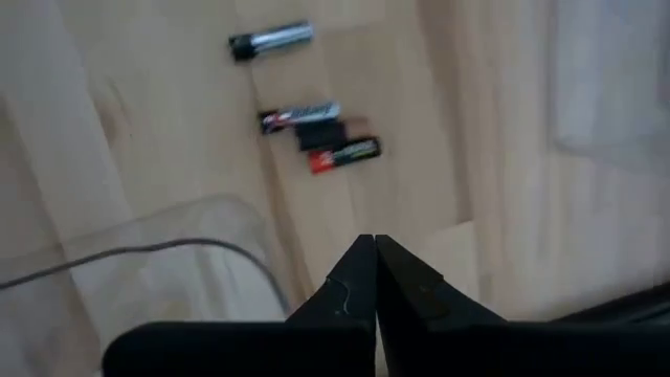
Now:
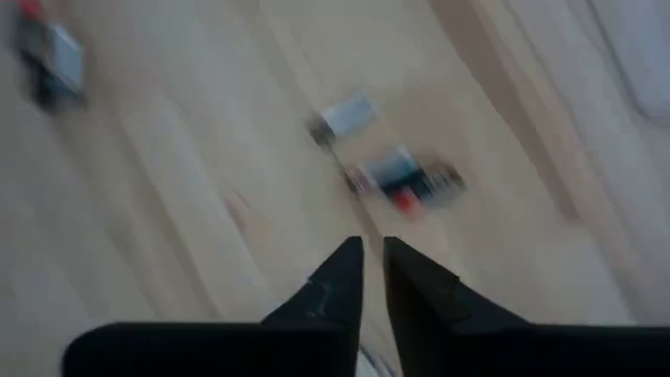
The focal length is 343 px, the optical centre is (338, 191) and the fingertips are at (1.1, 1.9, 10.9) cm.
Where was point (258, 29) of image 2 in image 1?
out of view
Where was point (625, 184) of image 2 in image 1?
[518, 202]
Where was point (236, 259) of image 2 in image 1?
[94, 171]
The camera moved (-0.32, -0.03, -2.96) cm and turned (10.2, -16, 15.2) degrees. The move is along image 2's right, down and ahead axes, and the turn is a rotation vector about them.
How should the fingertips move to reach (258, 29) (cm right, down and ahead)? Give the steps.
In image 1: out of view, so can't triangulate
Estimated depth ≈ 25.2 cm
Right of the camera = (x - centre x) × depth / focal length = (258 - 338) × 25.2 / 343 = -5.9 cm
Down from the camera = (y - centre y) × depth / focal length = (29 - 191) × 25.2 / 343 = -11.9 cm
Offset = (right, down, depth) - fingertips = (-5.9, -11.9, 25.2) - (1.1, 1.9, 10.9) = (-7.0, -13.8, 14.3) cm
Between the fingers? no
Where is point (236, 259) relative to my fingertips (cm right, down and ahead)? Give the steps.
In image 1: (94, 171)
Lens distortion: small, but the parallax is too slight for a reliable depth
Estimated depth ≈ 26.2 cm
Right of the camera = (x - centre x) × depth / focal length = (236 - 338) × 26.2 / 343 = -7.8 cm
Down from the camera = (y - centre y) × depth / focal length = (259 - 191) × 26.2 / 343 = 5.2 cm
Offset = (right, down, depth) - fingertips = (-7.8, 5.2, 26.2) - (1.1, 1.9, 10.9) = (-8.9, 3.3, 15.3) cm
Between the fingers? no
